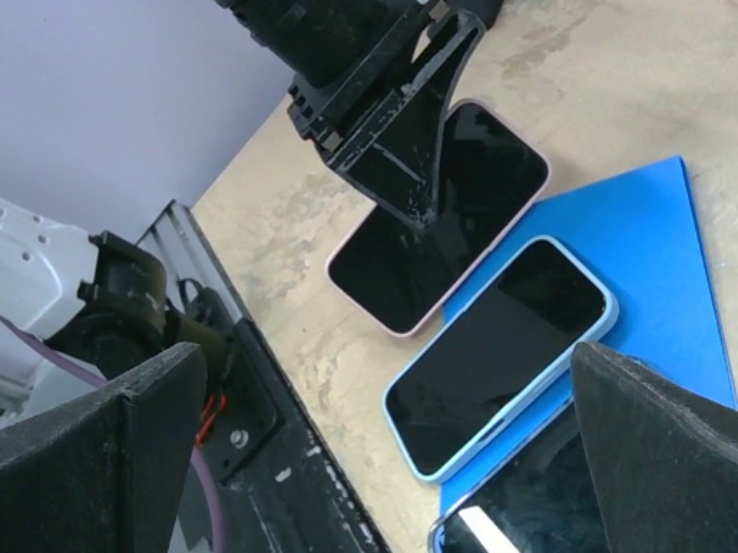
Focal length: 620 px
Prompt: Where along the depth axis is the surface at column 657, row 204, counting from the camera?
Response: The image puts the surface at column 657, row 204 at a depth of 33.6 centimeters.

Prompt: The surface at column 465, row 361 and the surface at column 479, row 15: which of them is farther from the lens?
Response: As for the surface at column 465, row 361 and the surface at column 479, row 15, the farther away is the surface at column 479, row 15.

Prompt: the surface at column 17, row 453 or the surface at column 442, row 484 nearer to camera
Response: In the comparison between the surface at column 17, row 453 and the surface at column 442, row 484, the closer to the camera is the surface at column 17, row 453.

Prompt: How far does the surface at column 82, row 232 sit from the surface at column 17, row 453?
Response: Straight-line distance, the surface at column 17, row 453 to the surface at column 82, row 232: 38.6 centimeters.

